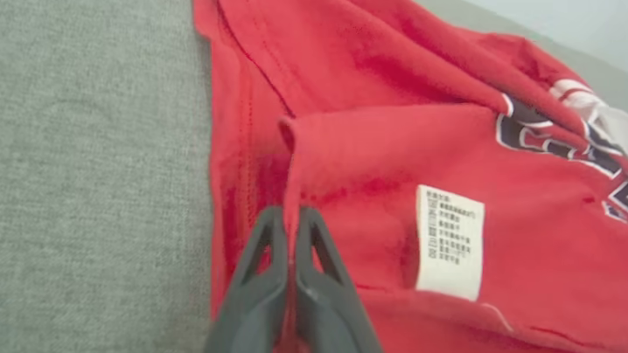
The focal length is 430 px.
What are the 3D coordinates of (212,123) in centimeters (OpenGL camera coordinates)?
(-4.0, 2.1, -16.6)

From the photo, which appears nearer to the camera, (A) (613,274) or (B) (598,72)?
(A) (613,274)

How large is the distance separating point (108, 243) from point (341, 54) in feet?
0.502

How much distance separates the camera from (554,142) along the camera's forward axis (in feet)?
0.826

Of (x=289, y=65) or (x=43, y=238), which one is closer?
(x=43, y=238)

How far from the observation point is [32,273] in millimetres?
110

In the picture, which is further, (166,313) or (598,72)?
(598,72)

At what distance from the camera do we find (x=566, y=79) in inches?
12.11

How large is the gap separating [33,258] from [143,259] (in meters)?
0.031

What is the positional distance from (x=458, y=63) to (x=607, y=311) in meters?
0.147

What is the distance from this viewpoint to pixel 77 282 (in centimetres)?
11.4

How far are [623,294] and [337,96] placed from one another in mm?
173

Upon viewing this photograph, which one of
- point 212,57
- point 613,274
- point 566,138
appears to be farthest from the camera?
point 566,138

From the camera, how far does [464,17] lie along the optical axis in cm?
39.8

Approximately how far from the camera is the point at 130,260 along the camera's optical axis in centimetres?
12.4

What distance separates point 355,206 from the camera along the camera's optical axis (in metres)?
0.169

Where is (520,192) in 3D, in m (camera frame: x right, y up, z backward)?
(0.106, -0.009, -0.227)

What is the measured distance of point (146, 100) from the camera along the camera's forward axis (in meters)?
0.158

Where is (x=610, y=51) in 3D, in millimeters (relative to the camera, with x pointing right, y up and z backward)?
(496, 209, -754)

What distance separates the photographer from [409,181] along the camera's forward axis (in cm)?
19.1

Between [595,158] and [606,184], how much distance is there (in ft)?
0.054

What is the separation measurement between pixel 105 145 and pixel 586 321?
0.711 ft

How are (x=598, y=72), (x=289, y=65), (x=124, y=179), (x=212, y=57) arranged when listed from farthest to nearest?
1. (x=598, y=72)
2. (x=289, y=65)
3. (x=212, y=57)
4. (x=124, y=179)
